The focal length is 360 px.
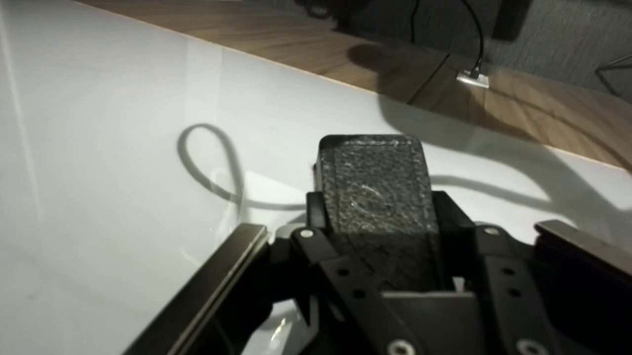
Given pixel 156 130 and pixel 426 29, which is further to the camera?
pixel 426 29

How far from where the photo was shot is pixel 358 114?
0.561 m

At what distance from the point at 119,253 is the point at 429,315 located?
0.212m

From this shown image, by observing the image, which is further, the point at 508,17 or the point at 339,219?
the point at 508,17

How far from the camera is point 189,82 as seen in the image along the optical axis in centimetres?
54.3

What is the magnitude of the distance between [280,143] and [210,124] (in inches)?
3.47

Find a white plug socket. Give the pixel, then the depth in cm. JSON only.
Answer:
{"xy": [482, 83], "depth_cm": 95.3}

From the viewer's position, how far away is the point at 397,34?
1.437 metres

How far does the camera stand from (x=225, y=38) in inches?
32.55

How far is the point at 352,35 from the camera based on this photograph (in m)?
1.268

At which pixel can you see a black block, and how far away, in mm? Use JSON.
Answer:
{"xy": [375, 175], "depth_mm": 161}

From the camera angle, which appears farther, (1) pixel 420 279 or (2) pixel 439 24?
(2) pixel 439 24

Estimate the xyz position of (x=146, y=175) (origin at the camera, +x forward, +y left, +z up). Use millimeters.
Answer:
(316, 148, 2)

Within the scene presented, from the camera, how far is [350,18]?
4.842ft

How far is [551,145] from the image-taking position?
2.050 ft

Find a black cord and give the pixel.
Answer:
[482, 45]

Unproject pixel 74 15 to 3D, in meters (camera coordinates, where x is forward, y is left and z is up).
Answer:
(0.765, 0.509, 0.344)

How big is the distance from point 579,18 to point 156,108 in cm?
142.3

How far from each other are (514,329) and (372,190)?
0.088 m

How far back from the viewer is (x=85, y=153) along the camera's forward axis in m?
0.327
